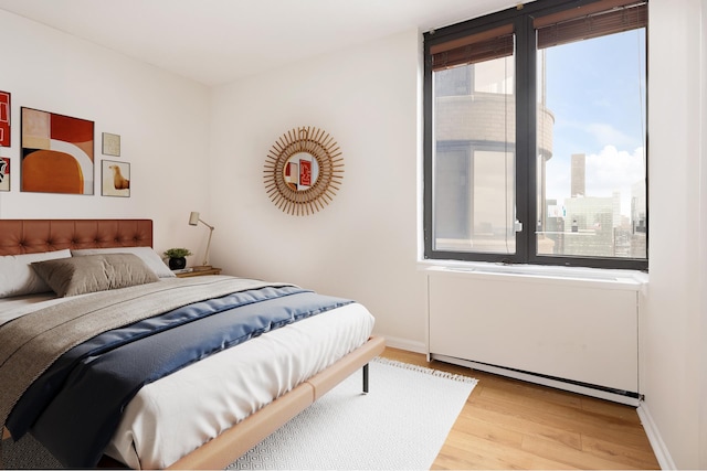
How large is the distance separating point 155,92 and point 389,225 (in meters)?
2.51

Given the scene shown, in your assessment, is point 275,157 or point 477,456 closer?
point 477,456

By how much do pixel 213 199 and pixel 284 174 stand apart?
1.02m

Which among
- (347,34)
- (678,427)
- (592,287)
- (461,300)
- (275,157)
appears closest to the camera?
(678,427)

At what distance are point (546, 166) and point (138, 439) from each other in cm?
259

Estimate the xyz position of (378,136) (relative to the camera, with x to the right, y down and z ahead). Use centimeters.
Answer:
(20, -79, 300)

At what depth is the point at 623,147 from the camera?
7.38 ft

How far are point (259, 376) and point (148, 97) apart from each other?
3097 millimetres

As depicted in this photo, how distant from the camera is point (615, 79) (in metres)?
2.27

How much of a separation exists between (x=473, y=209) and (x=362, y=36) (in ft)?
5.22

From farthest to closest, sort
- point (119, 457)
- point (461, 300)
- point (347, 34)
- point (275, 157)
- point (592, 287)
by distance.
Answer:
1. point (275, 157)
2. point (347, 34)
3. point (461, 300)
4. point (592, 287)
5. point (119, 457)

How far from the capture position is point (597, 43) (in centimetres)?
233

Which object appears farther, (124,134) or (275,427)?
(124,134)

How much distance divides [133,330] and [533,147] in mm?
2489

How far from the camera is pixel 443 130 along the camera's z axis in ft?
9.47

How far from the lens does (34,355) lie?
4.46ft

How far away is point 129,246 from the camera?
127 inches

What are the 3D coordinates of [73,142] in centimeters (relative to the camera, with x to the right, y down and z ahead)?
(-215, -71, 290)

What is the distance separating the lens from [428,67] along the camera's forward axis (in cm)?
288

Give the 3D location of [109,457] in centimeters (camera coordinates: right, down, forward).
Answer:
(-72, 66, 111)

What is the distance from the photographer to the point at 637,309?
6.40 ft

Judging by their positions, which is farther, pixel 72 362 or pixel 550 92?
pixel 550 92

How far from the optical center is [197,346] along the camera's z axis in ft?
4.41
